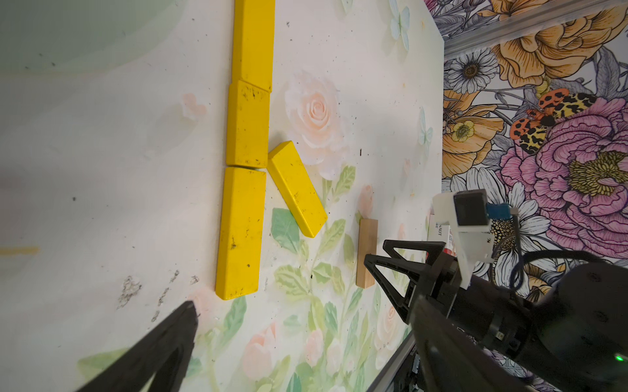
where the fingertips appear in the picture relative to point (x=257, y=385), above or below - above
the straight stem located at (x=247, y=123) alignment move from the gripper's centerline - left 4.5 cm / up 5.5 cm
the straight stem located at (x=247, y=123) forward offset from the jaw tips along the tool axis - 10.6 cm
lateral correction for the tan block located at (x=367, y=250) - right
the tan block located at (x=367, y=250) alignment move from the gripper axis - right 8.3 cm / down 11.9 cm
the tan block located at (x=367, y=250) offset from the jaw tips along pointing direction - 17.3 cm
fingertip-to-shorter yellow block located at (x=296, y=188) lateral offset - left 1.0 cm
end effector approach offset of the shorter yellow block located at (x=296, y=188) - 11.8 cm
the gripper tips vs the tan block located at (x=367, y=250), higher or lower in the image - lower
